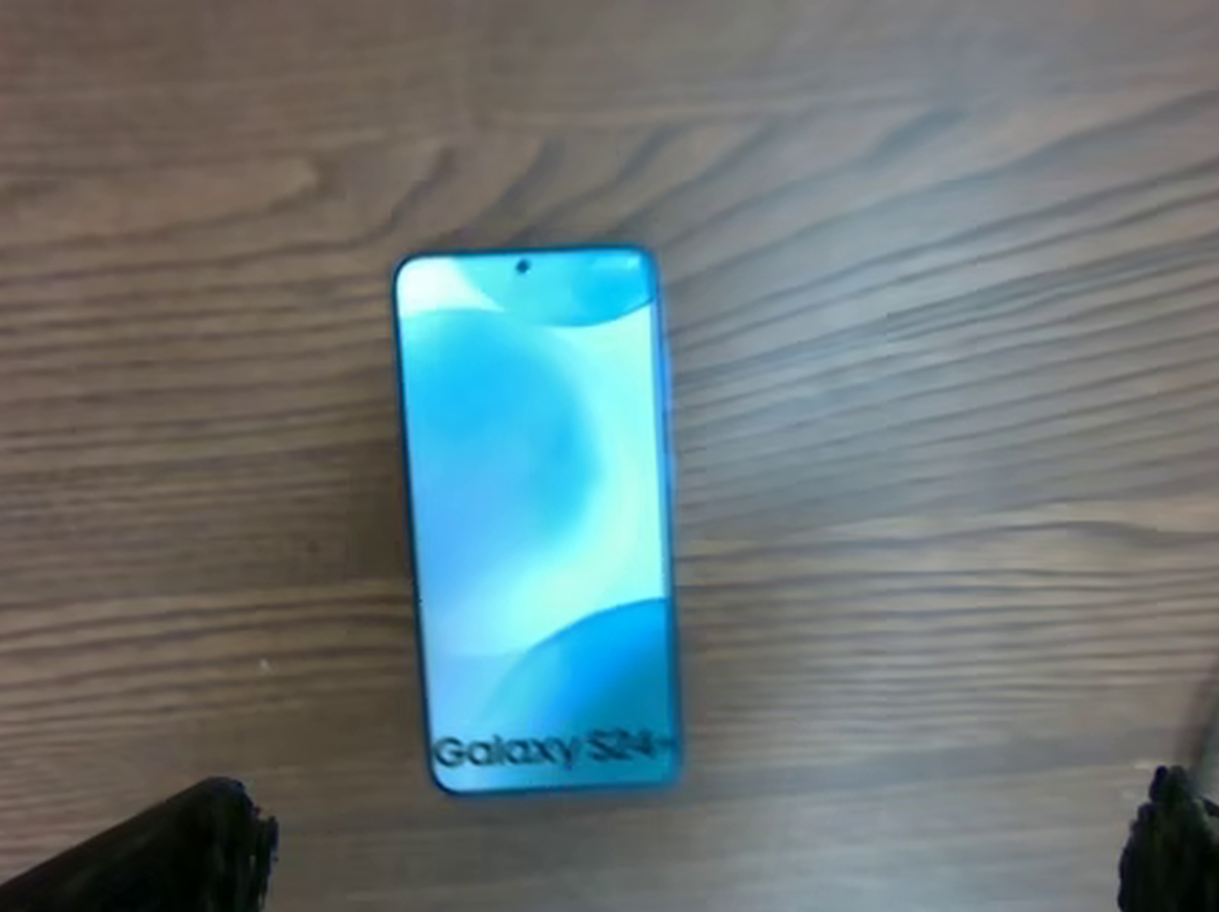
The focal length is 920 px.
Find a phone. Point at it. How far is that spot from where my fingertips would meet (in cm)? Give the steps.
Where the fingertips would meet: pixel (700, 832), depth ≈ 9.5 cm
Phone: pixel (533, 364), depth ≈ 25.7 cm
Ahead = object depth - fingertip depth = 25.7 - 9.5 = 16.2 cm
Right of the fingertips ≈ -4.8 cm
Down from the fingertips ≈ -7.4 cm
Total distance = sqrt(ahead^2 + right^2 + down^2) = sqrt(16.2^2 + (-4.8)^2 + (-7.4)^2) = 18.4 cm
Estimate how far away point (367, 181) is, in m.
0.259
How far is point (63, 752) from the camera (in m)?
0.275
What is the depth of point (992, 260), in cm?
26.8
